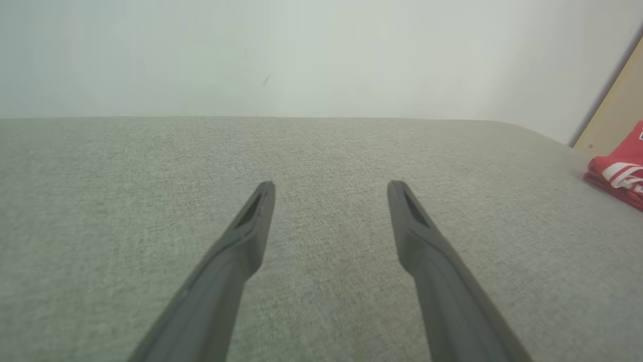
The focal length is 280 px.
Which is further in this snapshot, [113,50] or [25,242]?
[113,50]

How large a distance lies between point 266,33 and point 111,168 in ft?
1.041

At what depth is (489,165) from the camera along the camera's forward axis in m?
0.263

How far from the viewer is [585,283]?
0.145 meters

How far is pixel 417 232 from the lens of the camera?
0.077 metres

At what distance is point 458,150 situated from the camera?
285 millimetres

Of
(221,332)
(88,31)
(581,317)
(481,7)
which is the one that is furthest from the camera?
(481,7)

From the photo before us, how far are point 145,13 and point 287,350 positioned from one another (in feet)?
1.292

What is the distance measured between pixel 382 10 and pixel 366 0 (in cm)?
3.6

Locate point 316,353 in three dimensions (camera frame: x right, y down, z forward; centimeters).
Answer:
(-0.1, 5.7, 9.0)

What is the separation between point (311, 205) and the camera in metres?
0.155

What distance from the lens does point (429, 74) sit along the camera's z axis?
0.560 meters

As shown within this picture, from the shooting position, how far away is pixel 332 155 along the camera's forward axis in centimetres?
21.7

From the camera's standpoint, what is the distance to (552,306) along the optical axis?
128 mm

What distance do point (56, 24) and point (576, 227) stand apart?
52.7 cm

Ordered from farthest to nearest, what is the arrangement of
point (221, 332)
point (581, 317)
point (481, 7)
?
point (481, 7), point (581, 317), point (221, 332)

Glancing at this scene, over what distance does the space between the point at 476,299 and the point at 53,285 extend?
129mm

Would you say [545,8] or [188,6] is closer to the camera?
[188,6]

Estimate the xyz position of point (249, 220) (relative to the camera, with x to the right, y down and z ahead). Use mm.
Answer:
(-22, 12, 87)

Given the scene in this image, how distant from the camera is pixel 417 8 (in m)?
0.475

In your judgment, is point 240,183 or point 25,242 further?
point 240,183

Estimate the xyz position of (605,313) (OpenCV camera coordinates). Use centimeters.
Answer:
(14.6, 6.8, 13.1)

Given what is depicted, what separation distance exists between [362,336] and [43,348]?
97mm
